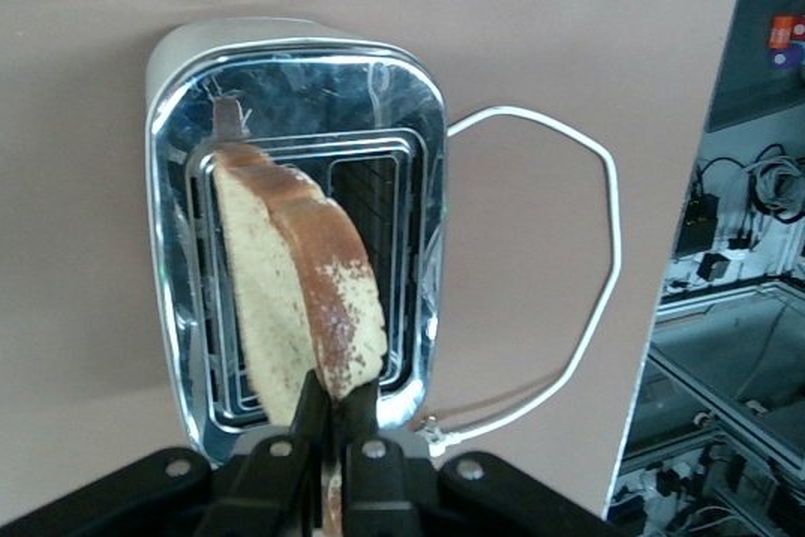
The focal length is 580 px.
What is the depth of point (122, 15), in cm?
39.1
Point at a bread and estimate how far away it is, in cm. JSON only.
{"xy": [305, 282], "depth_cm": 14.0}
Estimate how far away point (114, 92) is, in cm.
40.5
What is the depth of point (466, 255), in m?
0.570
